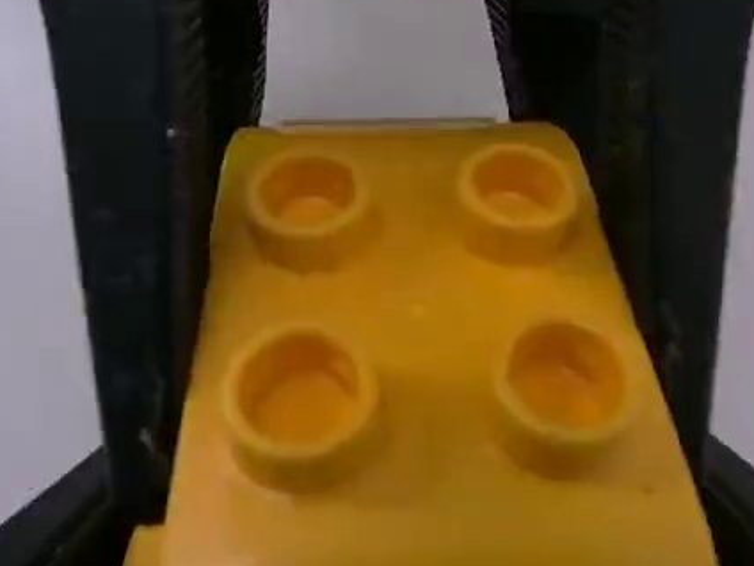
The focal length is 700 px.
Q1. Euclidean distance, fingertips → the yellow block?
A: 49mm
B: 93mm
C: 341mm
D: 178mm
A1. A

